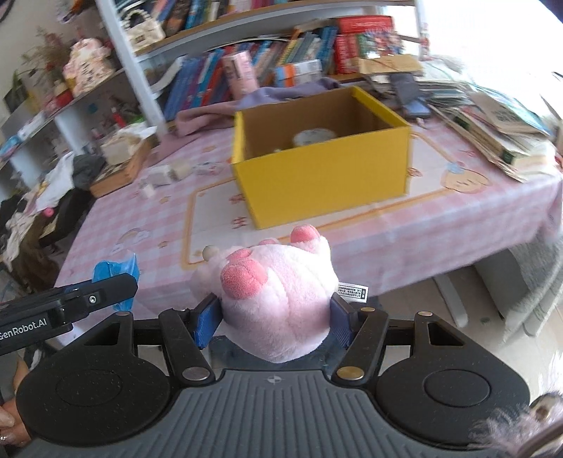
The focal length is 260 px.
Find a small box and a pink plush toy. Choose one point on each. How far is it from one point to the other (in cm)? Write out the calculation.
Small box: at (360, 167), depth ~ 33.5 cm
Pink plush toy: at (274, 290), depth ~ 11.2 cm
Gap in the image plane ~ 16.5 cm
Depth gap = 33.5 - 11.2 = 22.3 cm
Total distance = sqrt(gap in the image plane**2 + depth gap**2) = sqrt(16.5**2 + 22.3**2) = 27.7 cm
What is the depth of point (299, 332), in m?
0.114
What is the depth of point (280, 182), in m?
0.343
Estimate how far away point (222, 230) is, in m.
0.425
